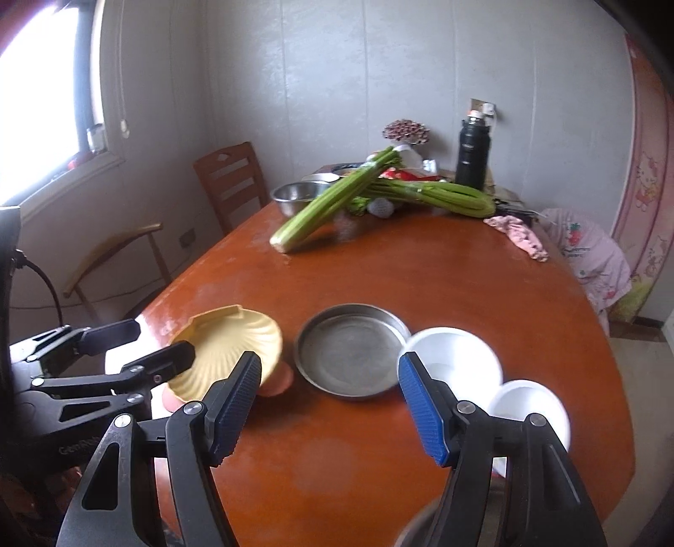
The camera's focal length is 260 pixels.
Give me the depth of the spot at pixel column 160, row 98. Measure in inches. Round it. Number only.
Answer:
30
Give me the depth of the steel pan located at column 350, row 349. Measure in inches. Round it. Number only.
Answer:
12
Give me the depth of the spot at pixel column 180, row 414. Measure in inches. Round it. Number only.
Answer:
3
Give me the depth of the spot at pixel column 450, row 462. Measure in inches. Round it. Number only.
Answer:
2
